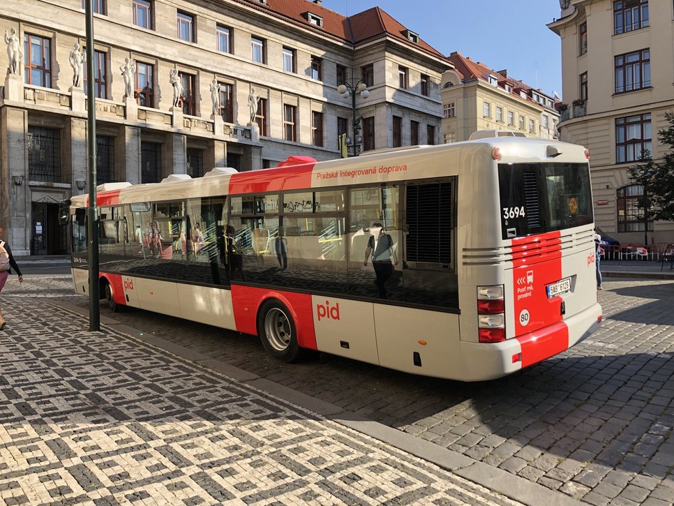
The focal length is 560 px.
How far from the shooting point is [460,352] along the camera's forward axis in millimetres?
5376

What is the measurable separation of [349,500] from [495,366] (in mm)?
2105

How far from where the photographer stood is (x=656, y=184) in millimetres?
22229

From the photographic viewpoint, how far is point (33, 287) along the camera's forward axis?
17417 millimetres

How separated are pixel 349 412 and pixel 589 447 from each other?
2172 millimetres

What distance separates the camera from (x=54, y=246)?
3343 cm

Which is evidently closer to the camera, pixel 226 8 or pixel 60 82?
pixel 60 82

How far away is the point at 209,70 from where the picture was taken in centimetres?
3955

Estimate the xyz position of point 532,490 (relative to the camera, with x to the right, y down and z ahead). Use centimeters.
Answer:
(137, 166, 393)

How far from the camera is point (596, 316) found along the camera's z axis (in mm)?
6716

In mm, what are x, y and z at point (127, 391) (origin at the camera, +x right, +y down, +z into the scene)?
(-2323, 1531, 6204)

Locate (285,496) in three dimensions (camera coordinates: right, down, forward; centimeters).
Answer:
(-35, 165, 380)

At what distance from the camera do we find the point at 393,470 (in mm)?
4246

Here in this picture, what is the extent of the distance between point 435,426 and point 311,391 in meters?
1.63

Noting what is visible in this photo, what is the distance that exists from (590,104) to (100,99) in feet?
99.4

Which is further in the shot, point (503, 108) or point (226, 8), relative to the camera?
point (503, 108)

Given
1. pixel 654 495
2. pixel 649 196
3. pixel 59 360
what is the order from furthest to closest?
1. pixel 649 196
2. pixel 59 360
3. pixel 654 495

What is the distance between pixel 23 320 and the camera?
1081 cm

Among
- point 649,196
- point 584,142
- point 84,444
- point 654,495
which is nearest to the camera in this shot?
point 654,495

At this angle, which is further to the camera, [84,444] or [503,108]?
[503,108]

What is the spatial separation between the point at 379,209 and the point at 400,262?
2.19 feet

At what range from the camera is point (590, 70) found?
35.5m

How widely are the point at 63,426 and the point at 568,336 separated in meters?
5.13
